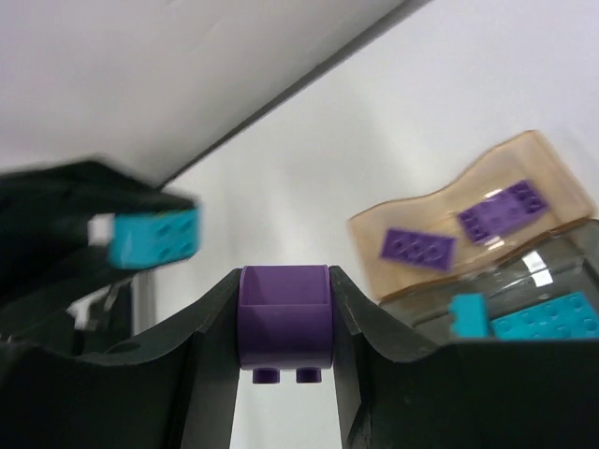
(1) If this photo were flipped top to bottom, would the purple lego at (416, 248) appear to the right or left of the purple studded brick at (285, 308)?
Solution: right
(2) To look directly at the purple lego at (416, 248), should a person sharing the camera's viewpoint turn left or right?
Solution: right
